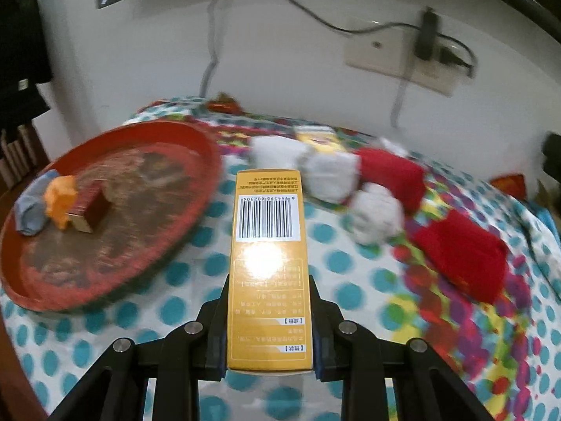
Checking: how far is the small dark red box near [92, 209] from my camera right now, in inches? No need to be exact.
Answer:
Its depth is about 8 in.
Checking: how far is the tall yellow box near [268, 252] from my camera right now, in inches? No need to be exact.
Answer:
Its depth is about 4 in.
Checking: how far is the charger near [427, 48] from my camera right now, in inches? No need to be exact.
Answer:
Its depth is about 8 in.
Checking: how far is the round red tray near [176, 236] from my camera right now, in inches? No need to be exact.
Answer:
Its depth is about 7 in.
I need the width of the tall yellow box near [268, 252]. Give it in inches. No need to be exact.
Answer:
Maybe 1 in.
